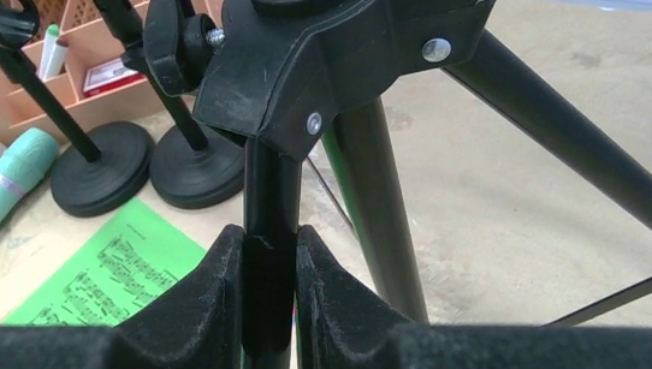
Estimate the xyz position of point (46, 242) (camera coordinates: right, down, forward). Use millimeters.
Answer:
(-261, 54, 463)

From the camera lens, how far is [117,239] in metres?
0.45

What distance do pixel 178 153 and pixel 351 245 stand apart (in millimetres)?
186

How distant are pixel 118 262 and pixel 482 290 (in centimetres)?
28.7

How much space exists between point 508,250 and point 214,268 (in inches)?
11.49

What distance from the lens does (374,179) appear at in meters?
0.14

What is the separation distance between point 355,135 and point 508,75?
41mm

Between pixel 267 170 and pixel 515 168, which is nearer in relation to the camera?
pixel 267 170

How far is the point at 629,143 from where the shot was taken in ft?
1.27

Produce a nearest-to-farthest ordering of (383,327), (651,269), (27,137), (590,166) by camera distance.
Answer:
(383,327) < (590,166) < (651,269) < (27,137)

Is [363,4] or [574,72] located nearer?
[363,4]

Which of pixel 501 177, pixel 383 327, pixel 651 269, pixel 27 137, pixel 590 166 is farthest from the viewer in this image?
pixel 27 137

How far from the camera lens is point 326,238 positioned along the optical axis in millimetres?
398

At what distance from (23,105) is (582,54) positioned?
0.54 meters

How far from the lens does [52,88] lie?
527mm

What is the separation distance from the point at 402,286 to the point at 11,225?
46.0 centimetres

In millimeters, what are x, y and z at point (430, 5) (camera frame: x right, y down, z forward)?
(21, -37, 109)

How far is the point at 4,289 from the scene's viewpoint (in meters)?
0.44

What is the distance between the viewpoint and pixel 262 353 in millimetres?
126

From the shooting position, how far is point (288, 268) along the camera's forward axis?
0.412ft

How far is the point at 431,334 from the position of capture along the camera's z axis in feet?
0.12

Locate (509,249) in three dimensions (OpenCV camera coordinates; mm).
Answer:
(120, 43, 358)

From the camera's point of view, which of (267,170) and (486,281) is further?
(486,281)
